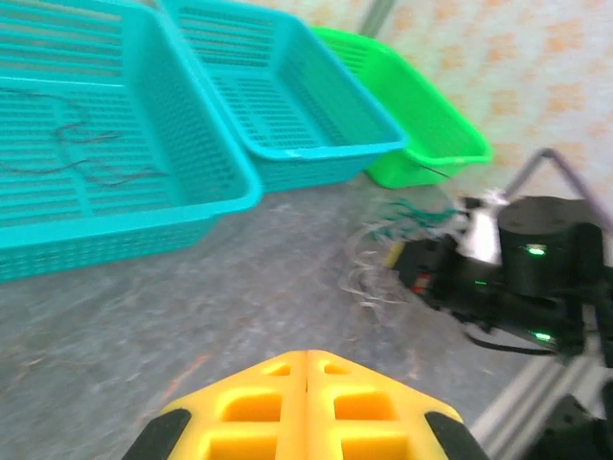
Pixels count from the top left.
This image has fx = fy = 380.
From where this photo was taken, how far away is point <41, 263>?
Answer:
Approx. 29.2 centimeters
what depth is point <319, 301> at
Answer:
Approx. 42.6 centimeters
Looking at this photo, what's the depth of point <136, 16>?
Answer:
Approx. 46.9 centimeters
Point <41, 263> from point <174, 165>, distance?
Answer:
Approx. 18.9 centimeters
